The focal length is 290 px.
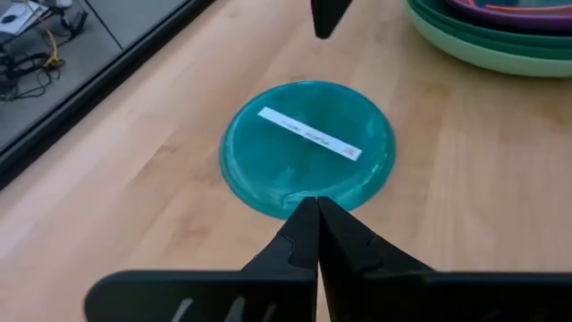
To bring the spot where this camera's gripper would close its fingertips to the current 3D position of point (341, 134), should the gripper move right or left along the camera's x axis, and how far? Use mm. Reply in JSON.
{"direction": "right", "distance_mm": 36}

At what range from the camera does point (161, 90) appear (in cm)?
32.4

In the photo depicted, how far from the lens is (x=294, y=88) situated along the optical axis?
28.9cm

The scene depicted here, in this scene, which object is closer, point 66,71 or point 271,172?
point 271,172

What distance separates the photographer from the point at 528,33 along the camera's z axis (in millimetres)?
240

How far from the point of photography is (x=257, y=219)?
220 millimetres

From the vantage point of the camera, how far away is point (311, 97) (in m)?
0.28

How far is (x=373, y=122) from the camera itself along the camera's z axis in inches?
10.00

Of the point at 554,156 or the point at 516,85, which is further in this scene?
the point at 516,85

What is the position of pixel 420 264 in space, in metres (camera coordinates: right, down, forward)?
(0.028, 0.021, 0.060)

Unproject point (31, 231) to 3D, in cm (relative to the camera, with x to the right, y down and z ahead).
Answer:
(-21.0, 5.5, 23.5)

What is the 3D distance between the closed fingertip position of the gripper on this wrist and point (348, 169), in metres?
0.13

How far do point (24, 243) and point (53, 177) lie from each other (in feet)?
0.21

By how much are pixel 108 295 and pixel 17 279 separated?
26.0 cm

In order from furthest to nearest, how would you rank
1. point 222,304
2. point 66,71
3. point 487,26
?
1. point 66,71
2. point 487,26
3. point 222,304

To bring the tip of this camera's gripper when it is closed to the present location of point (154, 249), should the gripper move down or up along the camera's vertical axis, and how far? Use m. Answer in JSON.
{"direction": "down", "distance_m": 0.044}

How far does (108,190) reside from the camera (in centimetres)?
25.0

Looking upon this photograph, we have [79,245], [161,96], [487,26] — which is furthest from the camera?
[161,96]

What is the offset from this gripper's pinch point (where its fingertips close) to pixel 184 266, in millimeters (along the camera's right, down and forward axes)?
(-84, 54, 95)

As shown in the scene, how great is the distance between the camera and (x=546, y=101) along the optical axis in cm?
25.8

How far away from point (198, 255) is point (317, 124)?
144mm

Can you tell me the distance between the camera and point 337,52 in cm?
33.3

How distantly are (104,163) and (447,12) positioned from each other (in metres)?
0.36

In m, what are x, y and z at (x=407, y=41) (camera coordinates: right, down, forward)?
(0.138, -0.141, 0.332)

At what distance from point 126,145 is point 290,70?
18.7 cm

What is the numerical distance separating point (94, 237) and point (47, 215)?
0.06 metres

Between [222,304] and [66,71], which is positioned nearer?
[222,304]
